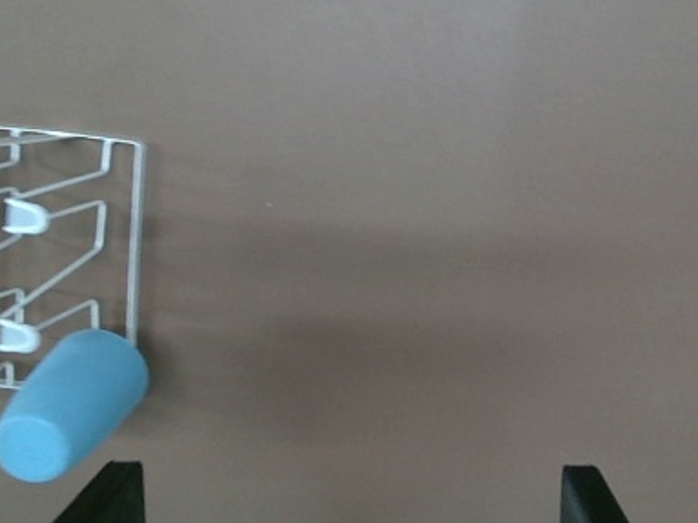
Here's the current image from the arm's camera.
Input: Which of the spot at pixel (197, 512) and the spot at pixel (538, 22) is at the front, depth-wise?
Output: the spot at pixel (538, 22)
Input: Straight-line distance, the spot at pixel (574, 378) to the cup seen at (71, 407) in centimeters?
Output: 40.5 cm
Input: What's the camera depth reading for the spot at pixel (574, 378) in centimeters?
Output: 62.0 cm
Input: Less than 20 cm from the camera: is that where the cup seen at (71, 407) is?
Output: no
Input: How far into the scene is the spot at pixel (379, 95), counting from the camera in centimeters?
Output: 57.6 cm
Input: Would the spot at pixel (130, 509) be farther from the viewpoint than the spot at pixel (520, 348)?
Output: no
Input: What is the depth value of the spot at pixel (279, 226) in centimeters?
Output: 60.8 cm
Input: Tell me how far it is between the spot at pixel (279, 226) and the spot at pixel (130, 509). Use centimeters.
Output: 46.0 cm
